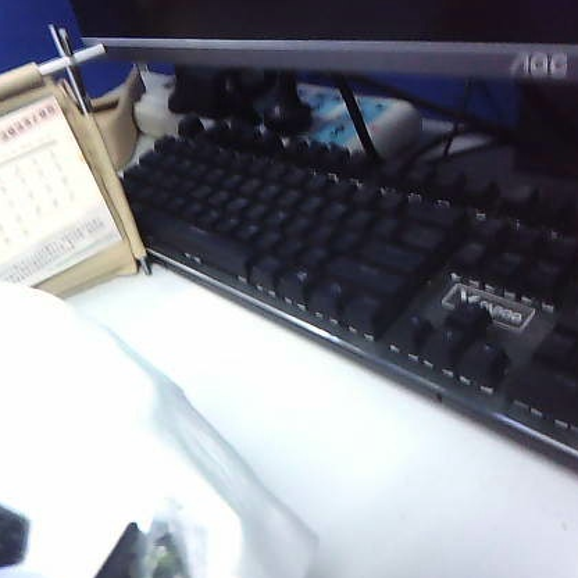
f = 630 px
What's the left-right and up-down distance between where the gripper is pointing and the monitor? A rough figure will do. Pointing the fingers straight at the monitor calls for a shift of 14 cm right and 4 cm up.
Give me the side offset to the keyboard at pixel (480,286), measured from the fingertips. A rough figure will do. The left-right offset of the keyboard at pixel (480,286) with respect to the end effector is 15 cm right.
How far away from the viewer does the keyboard at pixel (480,286) sit? A rough figure will do. The keyboard at pixel (480,286) lies at roughly 33 cm from the camera.
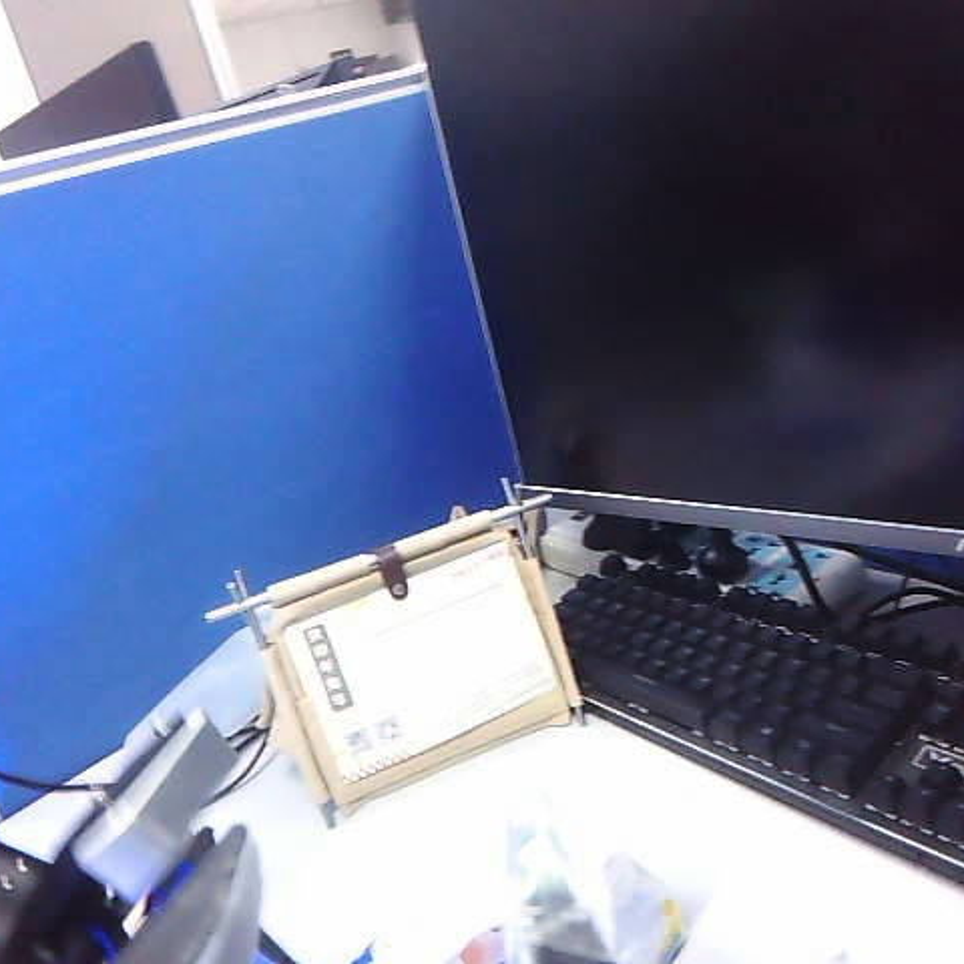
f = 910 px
Give me the side offset to the monitor at pixel (784,239), measured from the fingertips. A rough figure will do. The left-right offset of the monitor at pixel (784,239) with respect to the end effector is 16 cm right.
How far away from the viewer does the monitor at pixel (784,239) sit? A rough figure will do. The monitor at pixel (784,239) lies at roughly 47 cm from the camera.
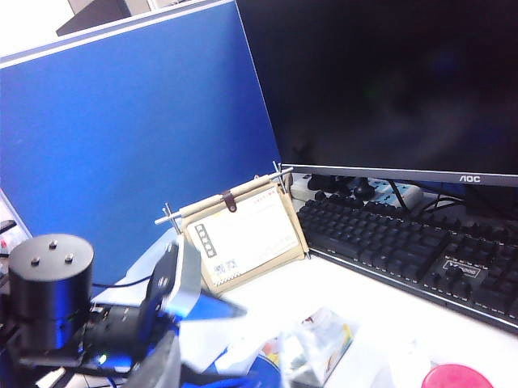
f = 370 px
Give me the side offset to the monitor at pixel (396,89), measured from the fingertips. A rough figure will do. The left-right offset of the monitor at pixel (396,89) with respect to the end effector is 17 cm right.
How far away from the viewer does the monitor at pixel (396,89) sit? A rough figure will do. The monitor at pixel (396,89) lies at roughly 46 cm from the camera.
